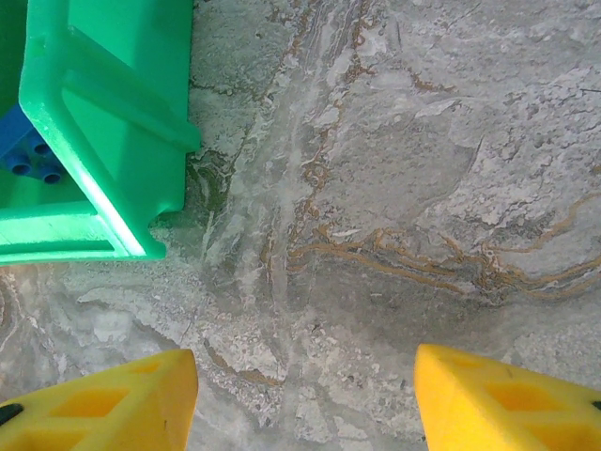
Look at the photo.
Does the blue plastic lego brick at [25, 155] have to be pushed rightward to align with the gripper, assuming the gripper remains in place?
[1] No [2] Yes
2
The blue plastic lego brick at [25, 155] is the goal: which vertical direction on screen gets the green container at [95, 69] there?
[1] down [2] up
1
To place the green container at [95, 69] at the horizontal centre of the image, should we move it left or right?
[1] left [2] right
2
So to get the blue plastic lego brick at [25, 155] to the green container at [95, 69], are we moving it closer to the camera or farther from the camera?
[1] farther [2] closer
2
